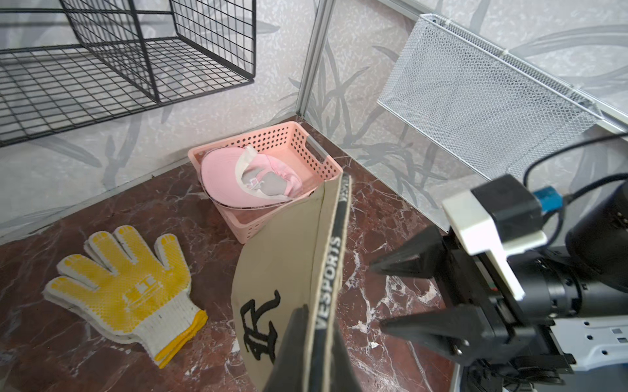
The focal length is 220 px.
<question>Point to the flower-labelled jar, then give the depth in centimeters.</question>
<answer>No flower-labelled jar in view, so I can't say.</answer>
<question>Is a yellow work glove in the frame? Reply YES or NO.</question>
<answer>YES</answer>
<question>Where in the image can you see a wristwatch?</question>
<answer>This image doesn't seem to have a wristwatch in it.</answer>
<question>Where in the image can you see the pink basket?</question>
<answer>(295, 135)</answer>
